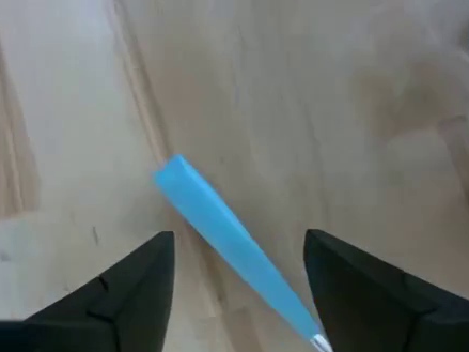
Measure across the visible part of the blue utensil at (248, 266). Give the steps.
Real size ≈ 1.3 cm
Edges: (240, 275), (264, 253)
Apparent size = √((264 - 240)² + (275 - 253)²) = 33 px
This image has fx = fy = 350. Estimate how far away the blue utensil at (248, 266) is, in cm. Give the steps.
Distance = focal length · real size / apparent size = 350 · 1.3 / 33 = 13.8 cm
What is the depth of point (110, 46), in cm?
15.0
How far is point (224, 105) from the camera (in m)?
0.146
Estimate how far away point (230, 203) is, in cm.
14.4
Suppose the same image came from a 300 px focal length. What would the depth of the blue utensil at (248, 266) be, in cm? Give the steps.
Distance = focal length · real size / apparent size = 300 · 1.3 / 33 = 11.8 cm
